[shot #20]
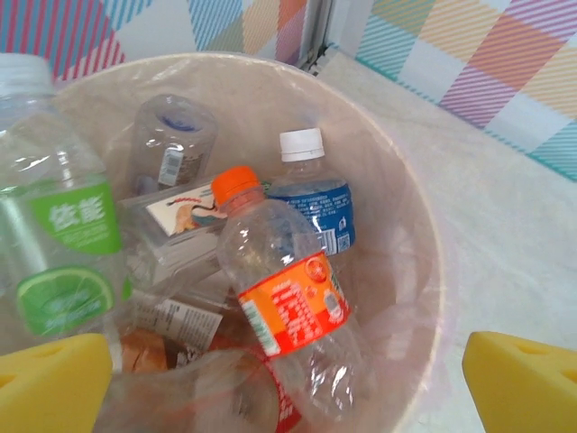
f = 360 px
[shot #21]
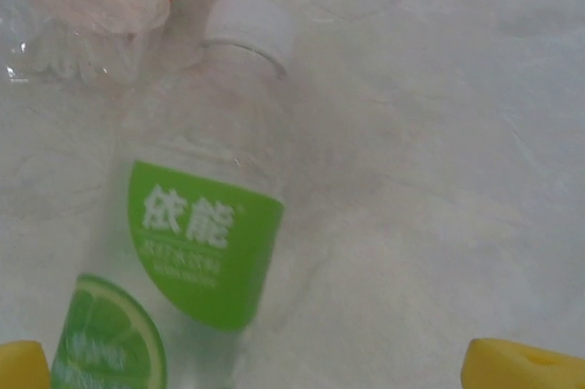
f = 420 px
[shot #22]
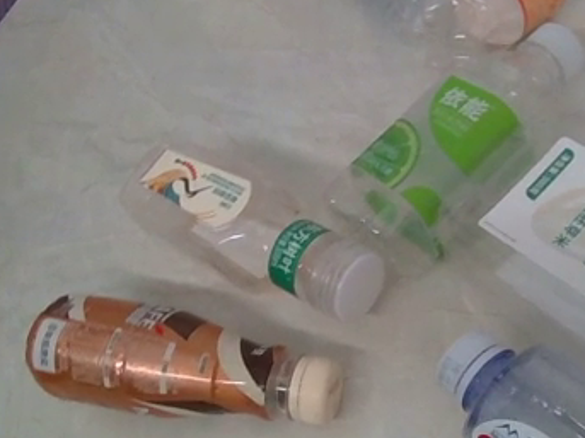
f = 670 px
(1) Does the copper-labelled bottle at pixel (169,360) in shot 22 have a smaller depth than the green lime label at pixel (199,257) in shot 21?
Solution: No
